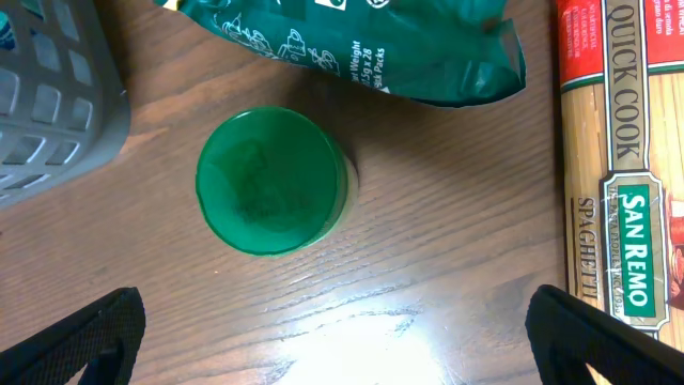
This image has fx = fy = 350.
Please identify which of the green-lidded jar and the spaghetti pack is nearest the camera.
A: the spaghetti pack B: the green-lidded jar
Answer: B
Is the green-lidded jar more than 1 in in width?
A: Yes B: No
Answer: A
